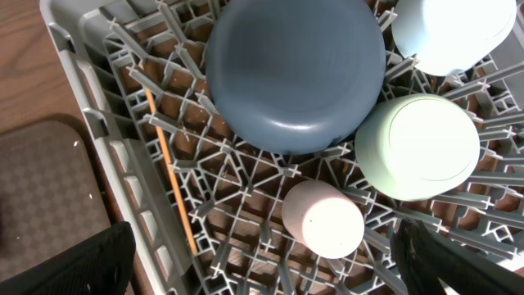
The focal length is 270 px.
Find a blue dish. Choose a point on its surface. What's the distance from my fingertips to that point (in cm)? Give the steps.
Where the fingertips would meet: at (259, 243), depth ≈ 9.5 cm
Blue dish: at (295, 68), depth ≈ 25.2 cm
Ahead = object depth - fingertip depth = 25.2 - 9.5 = 15.7 cm
Right of the fingertips ≈ 3.5 cm
Down from the fingertips ≈ -10.9 cm
Distance = sqrt(ahead^2 + right^2 + down^2) = sqrt(15.7^2 + 3.5^2 + (-10.9)^2) = 19.4 cm
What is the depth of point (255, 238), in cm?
34.0
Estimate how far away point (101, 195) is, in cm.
34.3
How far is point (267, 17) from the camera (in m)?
0.26
